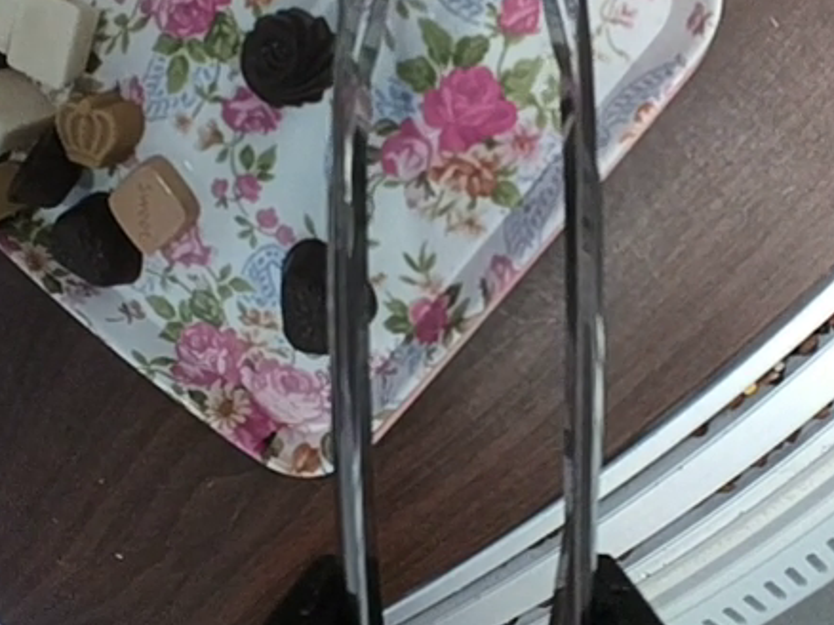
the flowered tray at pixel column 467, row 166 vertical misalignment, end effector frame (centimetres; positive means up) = 3.4
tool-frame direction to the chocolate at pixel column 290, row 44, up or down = up
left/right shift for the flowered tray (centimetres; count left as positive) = -0.1
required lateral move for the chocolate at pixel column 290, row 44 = left
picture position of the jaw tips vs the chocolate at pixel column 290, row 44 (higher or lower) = lower
